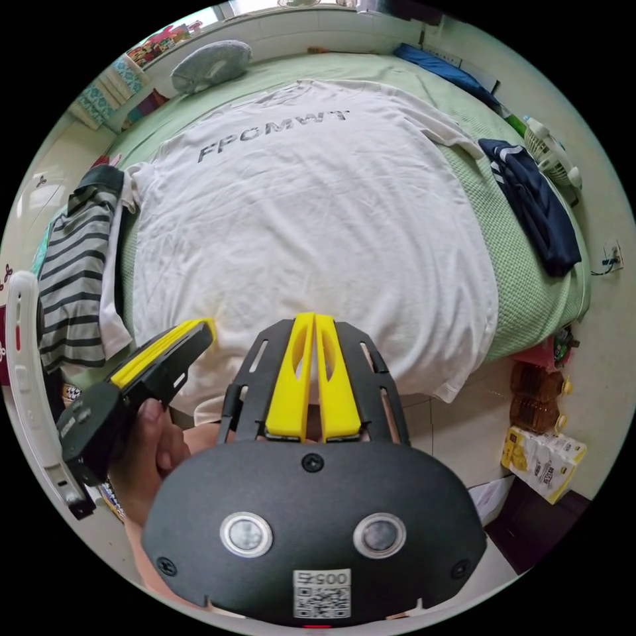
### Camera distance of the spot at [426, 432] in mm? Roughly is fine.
701 mm

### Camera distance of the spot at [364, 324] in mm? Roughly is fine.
193 mm

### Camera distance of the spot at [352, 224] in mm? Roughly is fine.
198 mm

